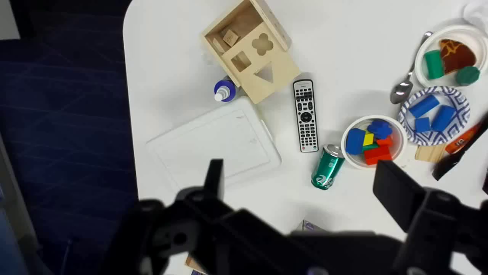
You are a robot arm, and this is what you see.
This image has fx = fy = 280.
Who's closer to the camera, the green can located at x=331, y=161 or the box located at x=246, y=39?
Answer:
the box
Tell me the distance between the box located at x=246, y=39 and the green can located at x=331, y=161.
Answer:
39.1 centimetres
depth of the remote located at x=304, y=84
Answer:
73.3 centimetres
